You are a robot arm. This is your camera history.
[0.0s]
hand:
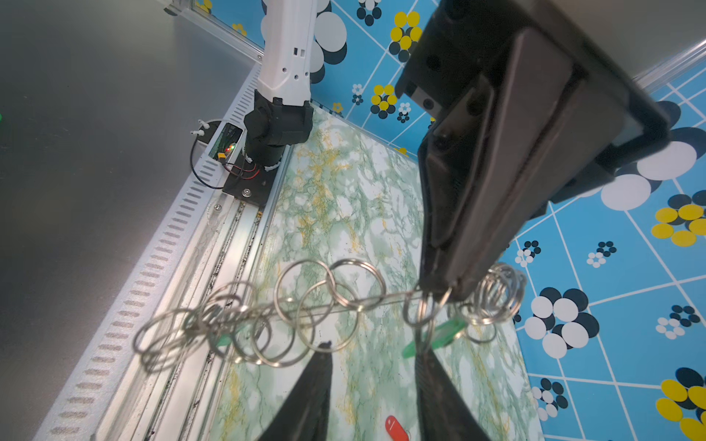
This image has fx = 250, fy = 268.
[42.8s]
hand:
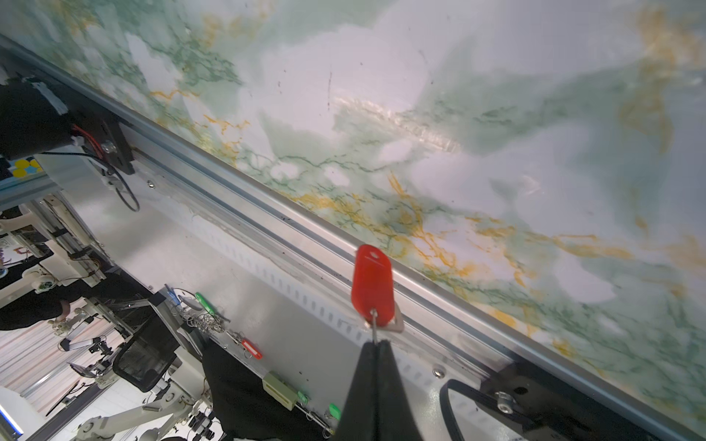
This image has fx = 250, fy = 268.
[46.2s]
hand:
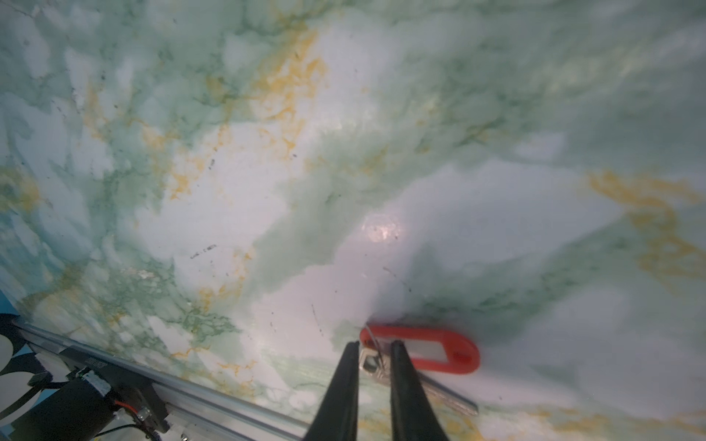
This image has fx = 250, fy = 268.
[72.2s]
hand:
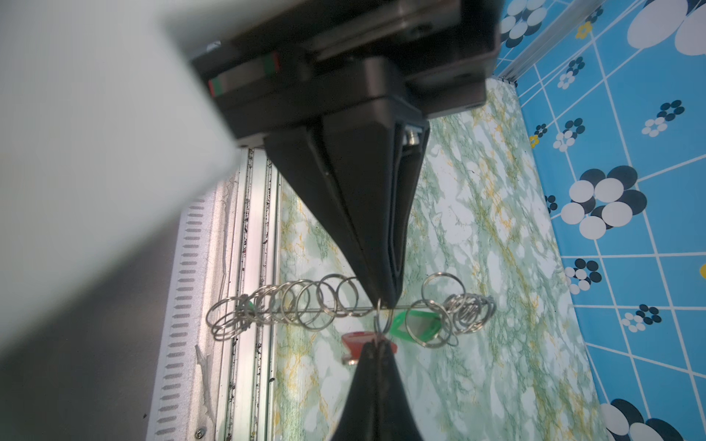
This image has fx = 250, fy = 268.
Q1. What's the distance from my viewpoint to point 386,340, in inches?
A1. 3.6

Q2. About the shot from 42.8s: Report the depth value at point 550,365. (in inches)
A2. 6.1

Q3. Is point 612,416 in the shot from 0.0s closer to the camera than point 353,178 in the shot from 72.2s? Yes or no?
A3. No.

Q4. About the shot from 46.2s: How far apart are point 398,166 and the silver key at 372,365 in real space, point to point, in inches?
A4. 3.2

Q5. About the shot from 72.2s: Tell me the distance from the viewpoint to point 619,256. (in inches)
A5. 22.9

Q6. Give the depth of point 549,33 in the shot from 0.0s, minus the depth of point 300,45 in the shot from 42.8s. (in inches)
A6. -1.5

